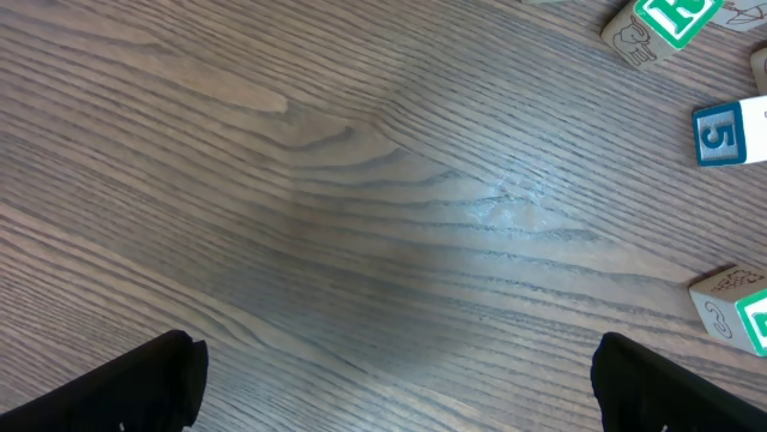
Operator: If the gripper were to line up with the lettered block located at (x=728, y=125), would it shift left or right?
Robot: Confirmed: right.
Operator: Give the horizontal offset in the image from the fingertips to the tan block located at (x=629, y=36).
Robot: Looks like 12.2 centimetres to the right.
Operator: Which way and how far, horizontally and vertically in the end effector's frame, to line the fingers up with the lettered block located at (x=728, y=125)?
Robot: Move 16.4 centimetres to the right and 3.1 centimetres up.
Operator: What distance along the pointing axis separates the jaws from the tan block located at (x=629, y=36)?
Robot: Estimated 14.1 centimetres.
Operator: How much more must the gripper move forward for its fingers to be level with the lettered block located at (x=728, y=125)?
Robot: Approx. 11.4 centimetres.
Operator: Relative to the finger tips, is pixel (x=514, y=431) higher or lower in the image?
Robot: Pixel (x=514, y=431) is lower in the image.
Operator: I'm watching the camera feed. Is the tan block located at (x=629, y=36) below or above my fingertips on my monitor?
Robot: In the image, the tan block located at (x=629, y=36) is above the fingertips.
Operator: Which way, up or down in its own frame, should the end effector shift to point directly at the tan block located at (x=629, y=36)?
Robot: To aim directly at the tan block located at (x=629, y=36), the end effector must shift, in its own frame, up.
